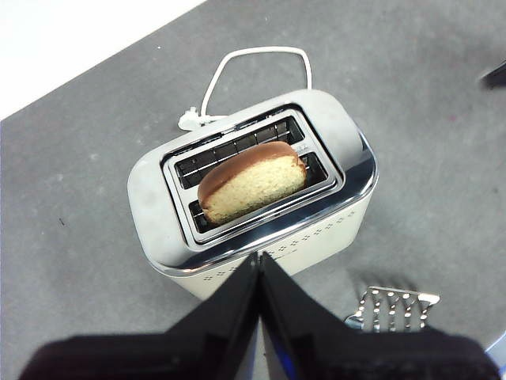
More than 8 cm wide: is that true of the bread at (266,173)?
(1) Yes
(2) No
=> (2)
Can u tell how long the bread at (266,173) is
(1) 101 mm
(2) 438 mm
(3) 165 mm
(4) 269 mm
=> (1)
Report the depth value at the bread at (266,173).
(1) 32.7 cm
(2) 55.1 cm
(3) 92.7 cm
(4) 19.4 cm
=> (1)
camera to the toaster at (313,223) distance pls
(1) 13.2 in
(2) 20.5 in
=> (1)
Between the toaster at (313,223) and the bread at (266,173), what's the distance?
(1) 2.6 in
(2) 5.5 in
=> (1)
